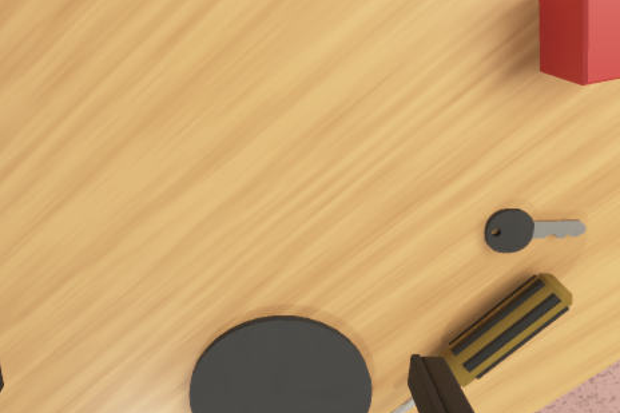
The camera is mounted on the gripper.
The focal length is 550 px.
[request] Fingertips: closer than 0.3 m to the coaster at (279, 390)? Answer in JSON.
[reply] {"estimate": true}
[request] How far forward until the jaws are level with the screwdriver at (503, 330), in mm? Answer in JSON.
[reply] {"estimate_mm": 82}
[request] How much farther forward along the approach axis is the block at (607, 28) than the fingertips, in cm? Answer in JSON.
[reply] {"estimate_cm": 7}
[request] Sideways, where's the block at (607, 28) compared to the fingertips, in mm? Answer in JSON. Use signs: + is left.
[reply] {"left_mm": -129}
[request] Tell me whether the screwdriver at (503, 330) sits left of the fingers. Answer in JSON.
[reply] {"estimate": false}
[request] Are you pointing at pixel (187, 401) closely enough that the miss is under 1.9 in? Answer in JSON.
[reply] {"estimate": false}
